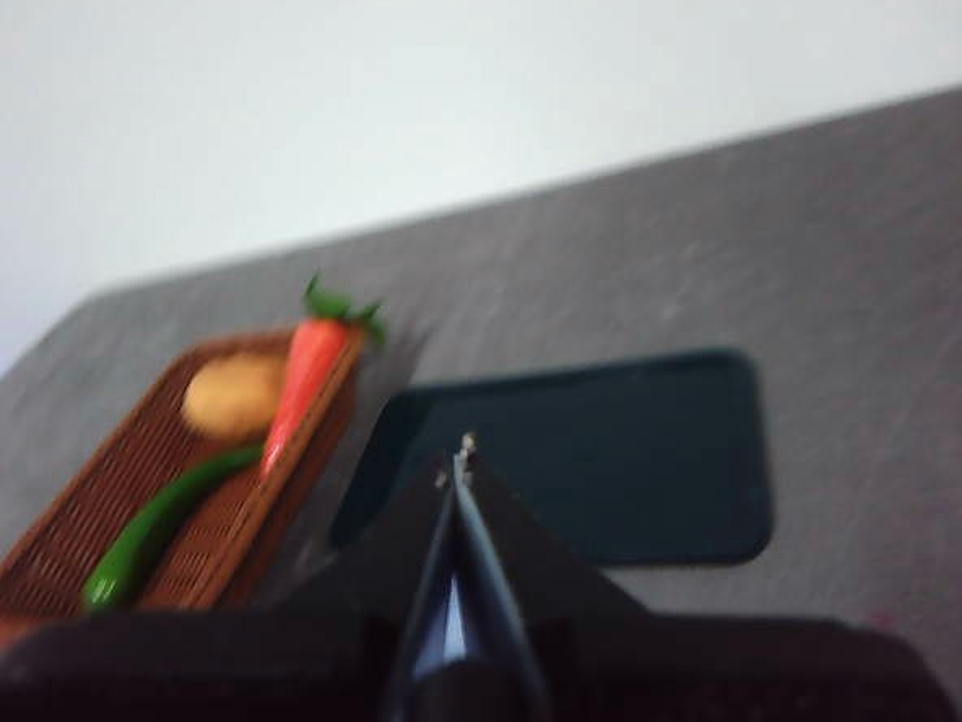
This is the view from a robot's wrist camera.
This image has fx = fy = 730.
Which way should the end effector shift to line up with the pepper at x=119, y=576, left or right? left
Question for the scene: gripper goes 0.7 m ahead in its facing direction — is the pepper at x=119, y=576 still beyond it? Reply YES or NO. NO
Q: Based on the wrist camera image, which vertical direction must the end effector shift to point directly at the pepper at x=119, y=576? down
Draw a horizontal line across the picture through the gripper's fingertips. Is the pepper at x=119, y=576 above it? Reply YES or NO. NO
